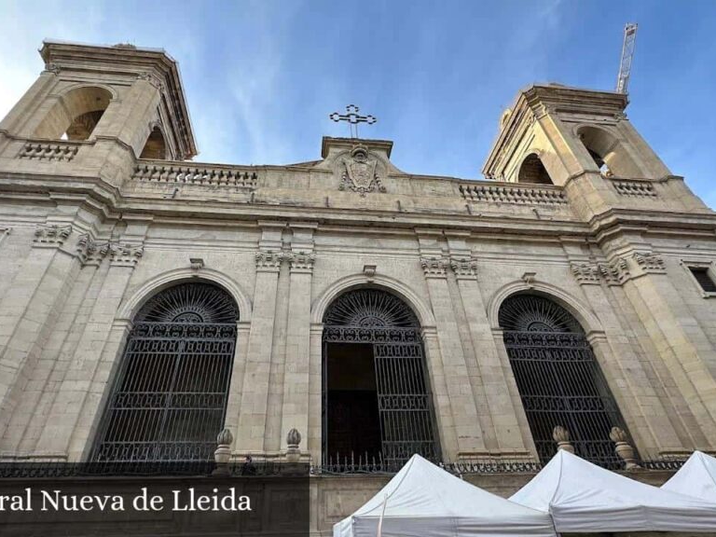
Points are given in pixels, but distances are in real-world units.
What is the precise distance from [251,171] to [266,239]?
3050 mm

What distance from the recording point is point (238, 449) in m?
7.63

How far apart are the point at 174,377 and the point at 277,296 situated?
2.84 meters

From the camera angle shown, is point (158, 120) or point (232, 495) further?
point (158, 120)

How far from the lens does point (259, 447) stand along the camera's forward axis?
302 inches

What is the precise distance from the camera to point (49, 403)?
7742mm

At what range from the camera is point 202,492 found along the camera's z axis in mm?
6475

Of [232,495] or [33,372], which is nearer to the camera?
[232,495]

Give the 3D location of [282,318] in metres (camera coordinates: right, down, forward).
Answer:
(-1.75, 1.15, 9.59)

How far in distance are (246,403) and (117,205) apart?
652cm

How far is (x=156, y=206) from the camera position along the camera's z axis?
1087cm

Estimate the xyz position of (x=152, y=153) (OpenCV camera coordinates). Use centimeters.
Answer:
(-828, -462, 1646)

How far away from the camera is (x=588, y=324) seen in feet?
35.6

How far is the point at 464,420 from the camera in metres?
8.51

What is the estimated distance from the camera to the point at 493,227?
12074mm

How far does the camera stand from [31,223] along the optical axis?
976 cm

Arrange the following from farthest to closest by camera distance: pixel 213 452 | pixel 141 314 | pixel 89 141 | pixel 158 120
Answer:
1. pixel 158 120
2. pixel 89 141
3. pixel 141 314
4. pixel 213 452

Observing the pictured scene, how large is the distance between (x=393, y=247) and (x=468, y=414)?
4.75 metres

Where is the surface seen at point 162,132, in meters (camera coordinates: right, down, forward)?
(-7.51, -5.20, 15.73)

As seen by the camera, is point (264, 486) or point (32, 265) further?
point (32, 265)

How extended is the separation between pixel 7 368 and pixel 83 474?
2.59 metres

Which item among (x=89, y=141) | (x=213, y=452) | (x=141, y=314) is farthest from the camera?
(x=89, y=141)

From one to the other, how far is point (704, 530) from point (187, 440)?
791cm
